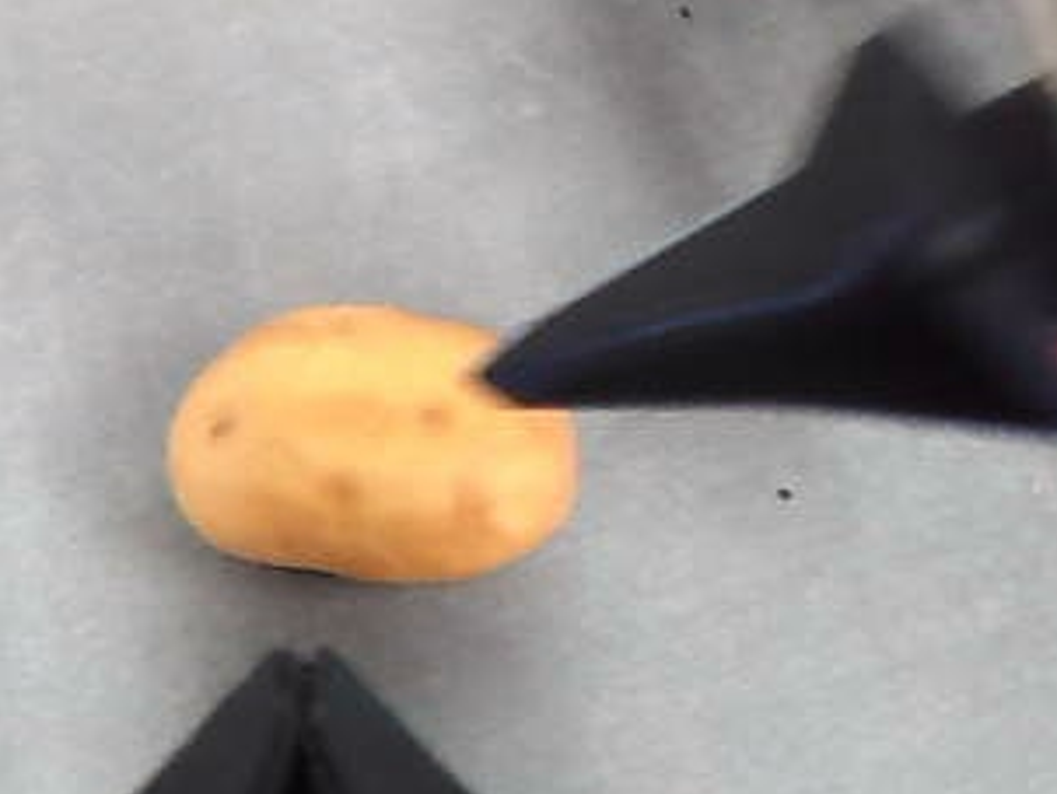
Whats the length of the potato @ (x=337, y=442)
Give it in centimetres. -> 9
